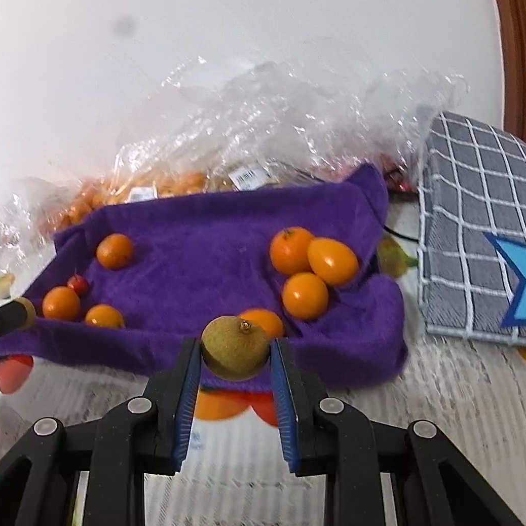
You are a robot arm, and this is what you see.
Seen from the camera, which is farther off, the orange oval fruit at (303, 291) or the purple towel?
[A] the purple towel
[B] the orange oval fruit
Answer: [A]
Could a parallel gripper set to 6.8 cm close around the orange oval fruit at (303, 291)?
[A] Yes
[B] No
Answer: [A]
